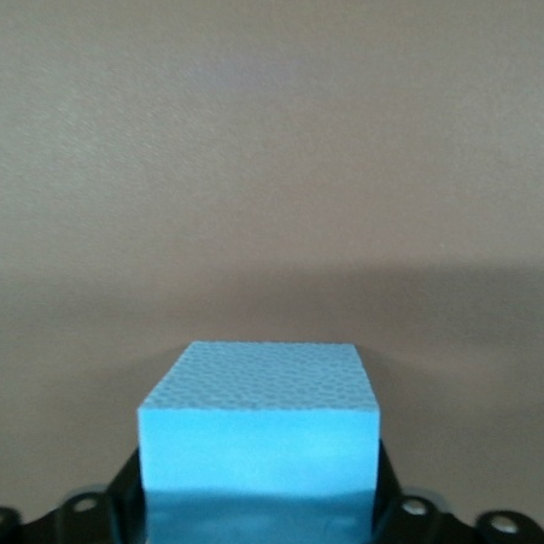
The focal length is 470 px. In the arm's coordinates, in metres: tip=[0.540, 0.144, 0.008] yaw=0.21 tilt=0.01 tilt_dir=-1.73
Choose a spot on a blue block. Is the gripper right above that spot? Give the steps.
Blue block: at (259, 450)
Spot straight below the gripper: (266, 458)
Gap right in the picture ≈ 0.002 m
Gap up in the picture ≈ 0.025 m
Picture right, in the arm's axes = (cos(yaw), sin(yaw)) = (cos(0.21), sin(0.21)) = (0.978, 0.208)
Picture up, in the arm's axes = (-sin(yaw), cos(yaw)) = (-0.208, 0.978)
Move = gap right · picture right + gap up · picture up = 0.002 · (0.978, 0.208) + 0.025 · (-0.208, 0.978) = (-0.003, 0.025) m
New position = tip + move = (0.540, 0.144) + (-0.003, 0.025) = (0.537, 0.169) m
Distance to move = √((-0.003)² + 0.025²) = 0.025 m
Lined up (within 0.02 m)? 0.025 ≥ 0.02, so no
